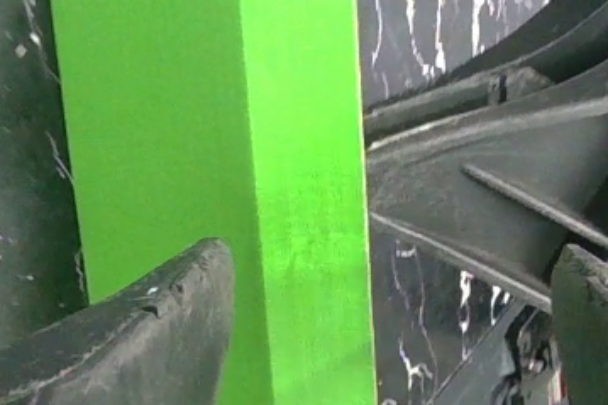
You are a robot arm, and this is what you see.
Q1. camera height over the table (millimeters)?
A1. It's 190 mm up.

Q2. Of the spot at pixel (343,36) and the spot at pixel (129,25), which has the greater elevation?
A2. The spot at pixel (343,36) is higher.

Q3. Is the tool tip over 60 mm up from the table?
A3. yes

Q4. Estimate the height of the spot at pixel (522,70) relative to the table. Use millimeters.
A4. It's 106 mm up.

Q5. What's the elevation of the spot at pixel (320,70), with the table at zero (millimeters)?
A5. It's 93 mm up.

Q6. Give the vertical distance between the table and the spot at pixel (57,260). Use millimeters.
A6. It's 0 mm up.

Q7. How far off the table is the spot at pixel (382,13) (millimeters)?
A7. Its height is 0 mm.

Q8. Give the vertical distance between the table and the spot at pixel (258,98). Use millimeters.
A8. Its height is 82 mm.

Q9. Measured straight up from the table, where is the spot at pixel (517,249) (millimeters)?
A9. Its height is 112 mm.

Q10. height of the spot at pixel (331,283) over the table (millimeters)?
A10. It's 92 mm up.

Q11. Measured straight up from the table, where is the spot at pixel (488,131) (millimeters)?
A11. Its height is 111 mm.

